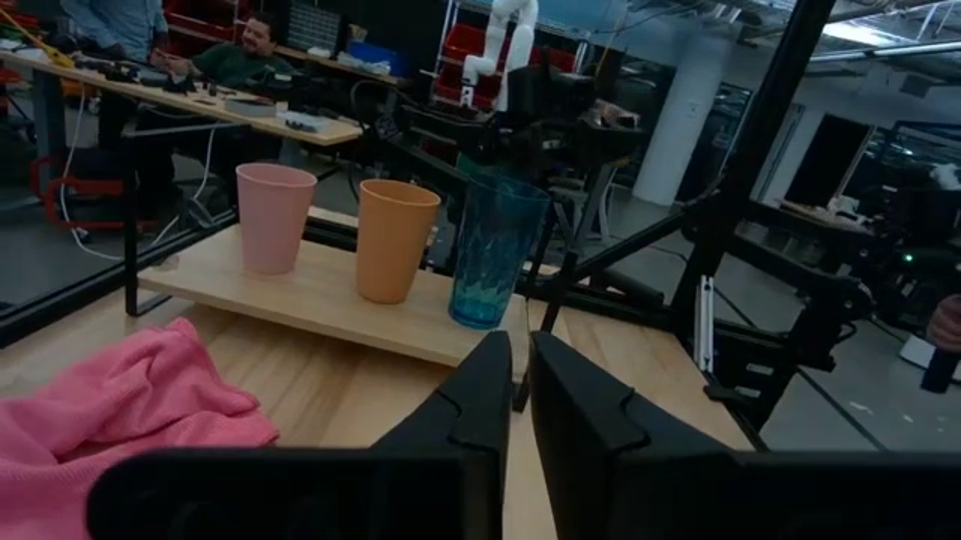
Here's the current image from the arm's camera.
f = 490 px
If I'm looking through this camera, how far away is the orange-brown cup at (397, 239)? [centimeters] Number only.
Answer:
50.1
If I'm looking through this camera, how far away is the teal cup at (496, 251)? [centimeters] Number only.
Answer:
50.8
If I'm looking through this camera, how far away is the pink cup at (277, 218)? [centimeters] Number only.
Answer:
50.9
